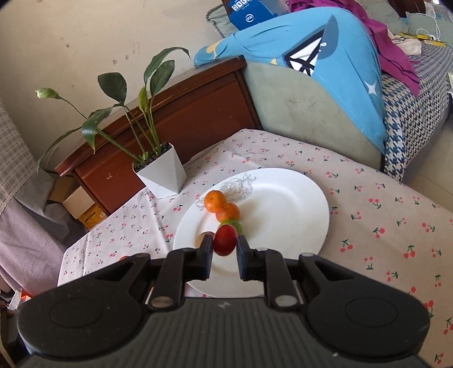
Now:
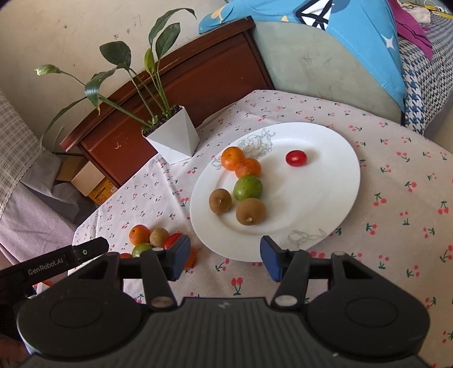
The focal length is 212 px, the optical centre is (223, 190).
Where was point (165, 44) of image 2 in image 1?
[159, 81]
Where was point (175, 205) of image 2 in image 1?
[161, 240]
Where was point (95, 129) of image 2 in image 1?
[89, 158]
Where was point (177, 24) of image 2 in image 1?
[172, 61]
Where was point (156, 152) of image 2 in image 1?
[145, 185]
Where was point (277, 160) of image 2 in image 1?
[256, 204]
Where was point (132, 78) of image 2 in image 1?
[126, 113]
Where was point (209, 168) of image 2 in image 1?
[194, 208]
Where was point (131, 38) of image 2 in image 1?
[129, 65]
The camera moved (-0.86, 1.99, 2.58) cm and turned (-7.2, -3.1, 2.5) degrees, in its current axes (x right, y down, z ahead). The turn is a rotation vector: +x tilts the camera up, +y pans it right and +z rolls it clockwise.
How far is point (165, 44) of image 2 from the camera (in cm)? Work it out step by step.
In image 1: (159, 81)
Lens distortion: too large to triangulate
Estimated depth ~ 31.0 cm
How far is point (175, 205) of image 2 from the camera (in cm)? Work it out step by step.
In image 1: (161, 240)
Lens distortion: small
Without the rotation = (161, 240) rotated by (7.2, 3.1, -2.5) degrees = (176, 214)
Shift in y = 214 - 205 = 9 px, too small to triangulate
Estimated depth ~ 30.6 cm
